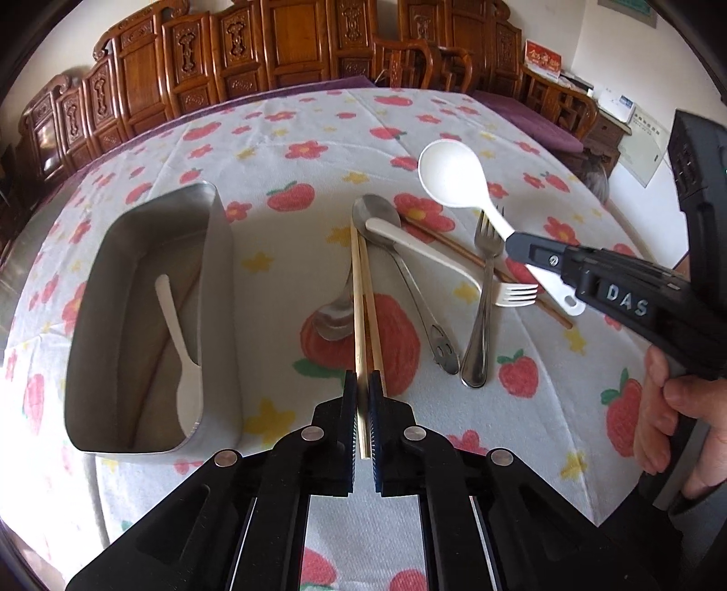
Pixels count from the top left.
range to pixel (342, 137) (millimetres): 333
distance camera to pixel (299, 349) (millimetres): 177
pixel (126, 344) depth (from camera) (millimetres): 169
farther target (pixel (432, 118), pixel (389, 393)): pixel (432, 118)
sensor-to-pixel (253, 121) distance (millimetres): 386
